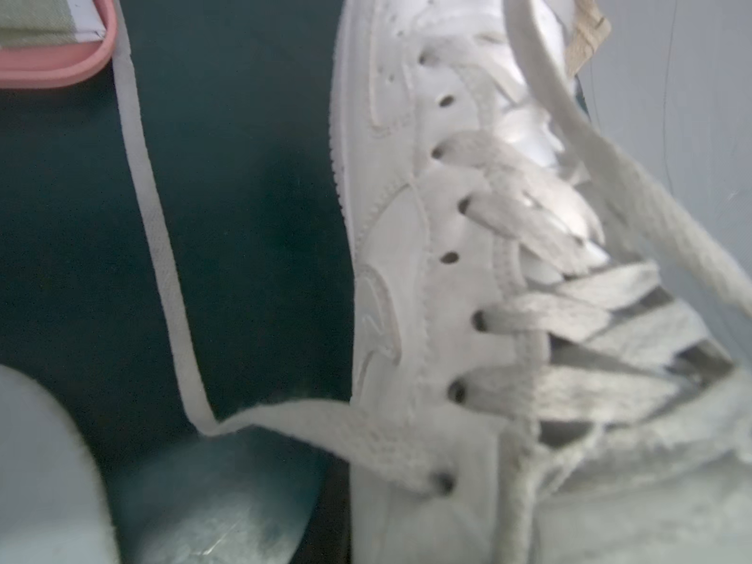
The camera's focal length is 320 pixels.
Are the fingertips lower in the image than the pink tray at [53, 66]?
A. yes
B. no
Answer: A. yes
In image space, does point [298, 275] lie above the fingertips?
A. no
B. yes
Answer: B. yes
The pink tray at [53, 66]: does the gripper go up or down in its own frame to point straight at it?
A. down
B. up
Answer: B. up
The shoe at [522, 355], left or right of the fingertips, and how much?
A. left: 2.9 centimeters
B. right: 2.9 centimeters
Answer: B. right: 2.9 centimeters
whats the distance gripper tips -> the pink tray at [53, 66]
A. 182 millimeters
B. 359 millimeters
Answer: A. 182 millimeters
